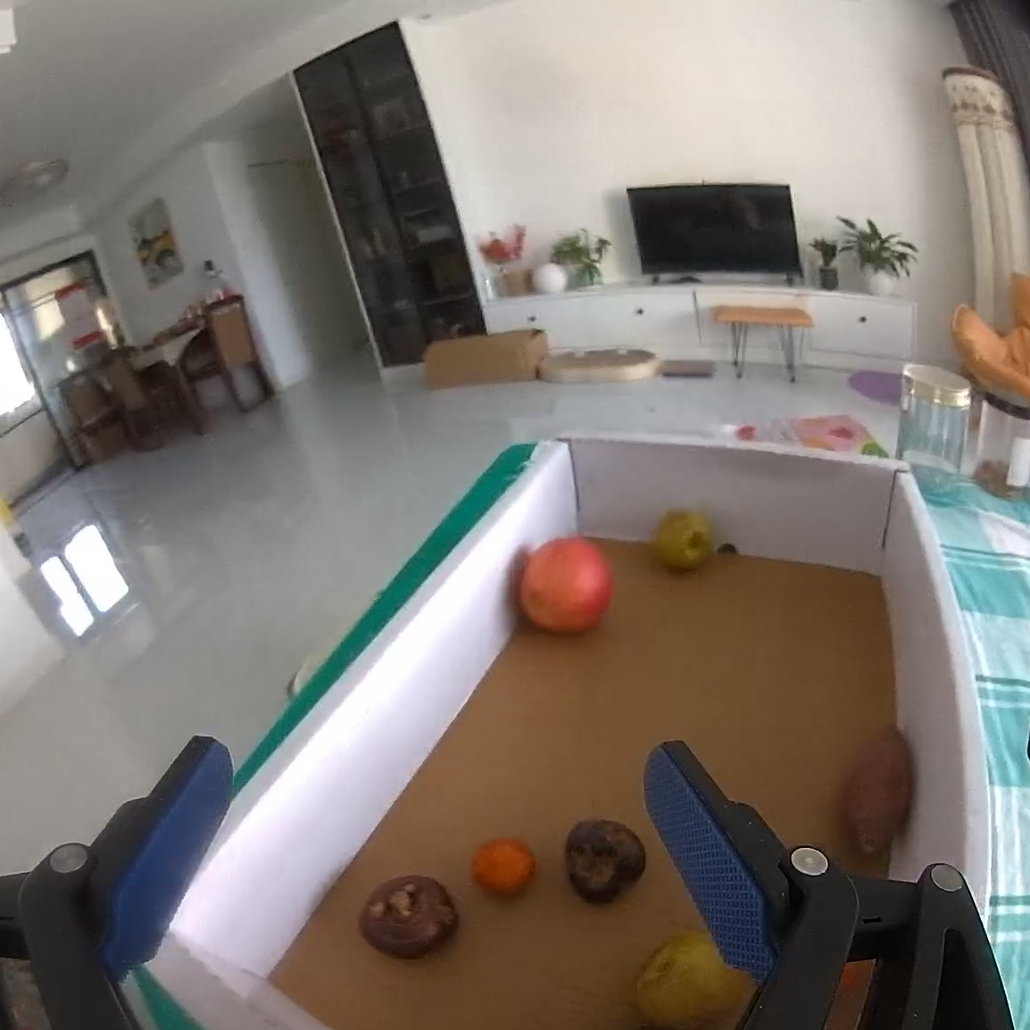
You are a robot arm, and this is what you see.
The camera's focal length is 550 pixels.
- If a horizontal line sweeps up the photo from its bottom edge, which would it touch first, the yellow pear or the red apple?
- the yellow pear
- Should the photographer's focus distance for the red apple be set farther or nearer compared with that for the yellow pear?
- farther
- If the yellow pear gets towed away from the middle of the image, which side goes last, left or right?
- left
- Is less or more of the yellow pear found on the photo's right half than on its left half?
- more
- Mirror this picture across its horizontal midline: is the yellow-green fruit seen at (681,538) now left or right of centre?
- right
